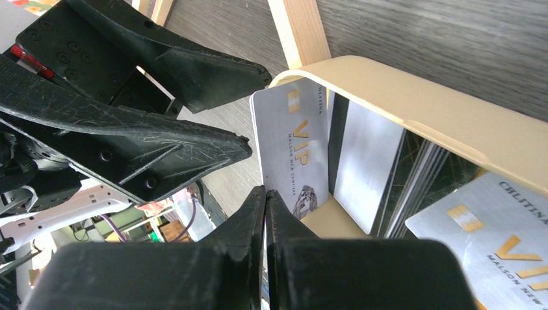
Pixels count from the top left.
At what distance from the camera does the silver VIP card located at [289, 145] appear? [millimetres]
The silver VIP card located at [289, 145] sits about 152 millimetres away.
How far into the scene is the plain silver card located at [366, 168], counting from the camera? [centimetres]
14.7 centimetres.
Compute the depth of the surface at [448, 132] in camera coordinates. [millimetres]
Depth: 85 millimetres.
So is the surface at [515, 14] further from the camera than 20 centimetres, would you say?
no
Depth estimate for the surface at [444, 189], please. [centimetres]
11.5 centimetres or so.
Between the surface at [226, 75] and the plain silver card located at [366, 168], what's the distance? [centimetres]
I'd say 9.8 centimetres.
